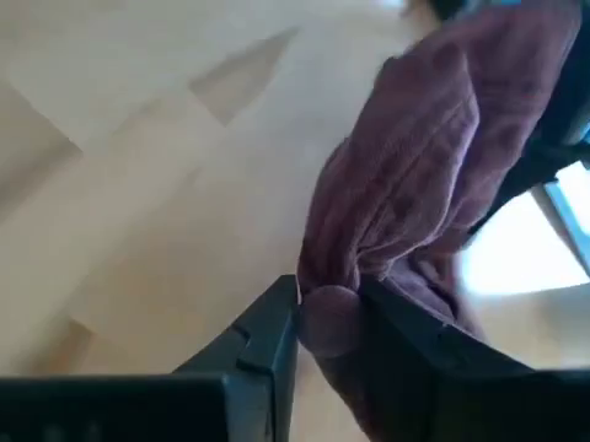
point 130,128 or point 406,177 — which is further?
point 130,128

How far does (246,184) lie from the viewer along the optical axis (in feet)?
0.761

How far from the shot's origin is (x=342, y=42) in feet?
1.086

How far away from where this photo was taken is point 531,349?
0.448 metres

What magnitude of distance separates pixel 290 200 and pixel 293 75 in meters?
0.094

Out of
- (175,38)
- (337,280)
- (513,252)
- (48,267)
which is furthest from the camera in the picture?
(513,252)

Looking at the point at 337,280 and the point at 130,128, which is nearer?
the point at 337,280

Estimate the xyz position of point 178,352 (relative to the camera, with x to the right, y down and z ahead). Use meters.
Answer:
(-0.054, 0.061, 0.184)

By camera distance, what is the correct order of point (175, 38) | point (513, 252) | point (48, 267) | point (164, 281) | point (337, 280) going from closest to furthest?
point (337, 280) → point (48, 267) → point (164, 281) → point (175, 38) → point (513, 252)

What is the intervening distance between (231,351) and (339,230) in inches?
1.75

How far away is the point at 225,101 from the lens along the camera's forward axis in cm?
23.5

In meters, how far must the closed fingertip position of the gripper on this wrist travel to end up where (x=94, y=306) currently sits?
0.109

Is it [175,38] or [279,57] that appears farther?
[279,57]

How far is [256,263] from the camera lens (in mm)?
225

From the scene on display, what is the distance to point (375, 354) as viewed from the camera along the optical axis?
0.279 feet

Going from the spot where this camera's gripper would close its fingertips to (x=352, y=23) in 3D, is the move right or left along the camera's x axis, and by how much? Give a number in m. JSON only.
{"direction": "right", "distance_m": 0.040}

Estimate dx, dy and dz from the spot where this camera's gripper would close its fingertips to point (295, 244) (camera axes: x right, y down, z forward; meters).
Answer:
(-0.009, -0.004, 0.138)

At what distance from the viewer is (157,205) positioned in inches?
7.60

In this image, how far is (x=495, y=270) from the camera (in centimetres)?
43.0

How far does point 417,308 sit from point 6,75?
0.594ft

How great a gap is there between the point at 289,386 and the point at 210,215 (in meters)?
0.141

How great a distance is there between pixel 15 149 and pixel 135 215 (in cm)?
5.4

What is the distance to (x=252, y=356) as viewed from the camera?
63 millimetres

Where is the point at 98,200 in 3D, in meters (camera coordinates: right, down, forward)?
(-0.087, -0.009, 0.175)

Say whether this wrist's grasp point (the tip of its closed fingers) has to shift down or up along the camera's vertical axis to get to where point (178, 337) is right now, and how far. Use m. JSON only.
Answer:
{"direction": "down", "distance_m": 0.035}

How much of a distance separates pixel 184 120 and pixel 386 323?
17.2 cm

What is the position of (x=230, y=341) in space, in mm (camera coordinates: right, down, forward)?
(-11, 20, 67)
